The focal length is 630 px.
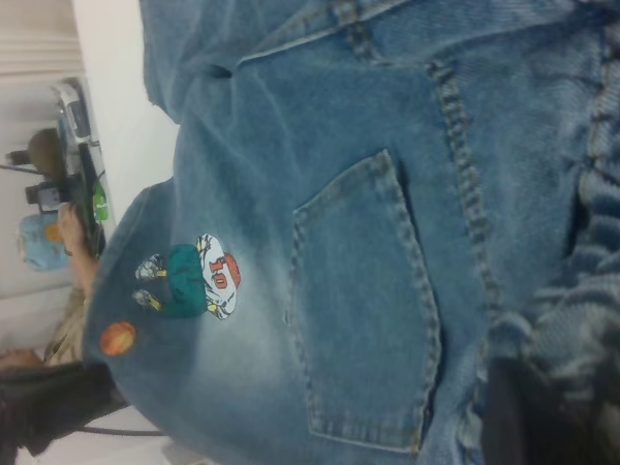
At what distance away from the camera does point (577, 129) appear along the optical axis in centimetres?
15.8

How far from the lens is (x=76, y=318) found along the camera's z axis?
2173mm

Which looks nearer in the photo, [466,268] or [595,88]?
[595,88]

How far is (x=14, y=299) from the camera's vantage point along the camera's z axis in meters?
3.07

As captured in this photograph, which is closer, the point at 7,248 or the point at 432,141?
the point at 432,141

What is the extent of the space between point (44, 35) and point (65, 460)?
2614mm

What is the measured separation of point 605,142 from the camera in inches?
6.02

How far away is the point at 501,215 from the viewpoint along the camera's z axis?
0.623ft

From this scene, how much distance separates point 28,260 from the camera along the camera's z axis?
278.7 centimetres

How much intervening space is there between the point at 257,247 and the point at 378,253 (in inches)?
4.62

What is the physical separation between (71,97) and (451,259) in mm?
1723

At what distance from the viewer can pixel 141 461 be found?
318.7cm

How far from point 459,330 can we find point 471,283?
0.02 m

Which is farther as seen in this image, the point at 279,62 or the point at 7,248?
the point at 7,248

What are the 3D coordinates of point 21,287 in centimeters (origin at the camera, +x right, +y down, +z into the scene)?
(-140.5, 26.9, 306.8)

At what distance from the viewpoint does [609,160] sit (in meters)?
0.15

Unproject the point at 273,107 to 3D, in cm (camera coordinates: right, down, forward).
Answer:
(-1.7, -5.6, 28.4)

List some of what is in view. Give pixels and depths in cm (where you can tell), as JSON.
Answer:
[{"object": "waistband", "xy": [597, 237]}, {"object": "person", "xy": [68, 326], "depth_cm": 221.3}]
